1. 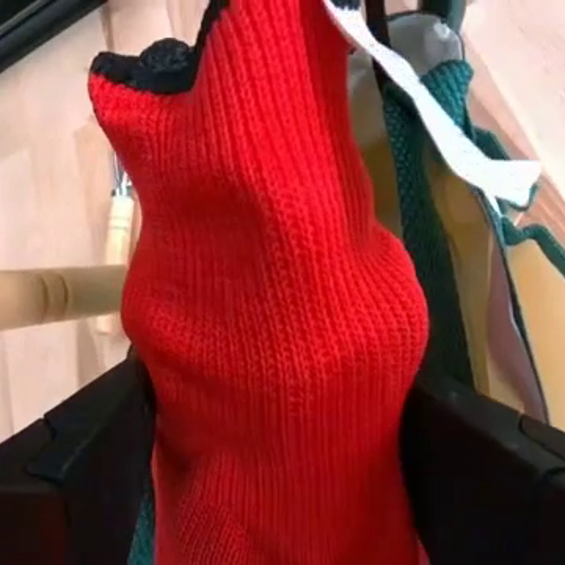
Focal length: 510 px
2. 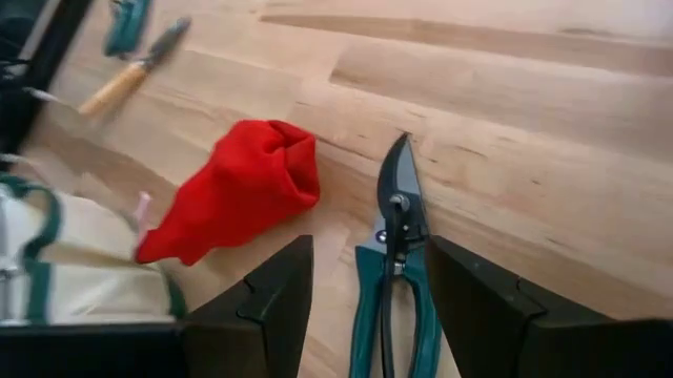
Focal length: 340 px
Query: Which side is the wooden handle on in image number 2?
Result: left
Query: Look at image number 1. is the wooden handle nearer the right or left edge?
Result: left
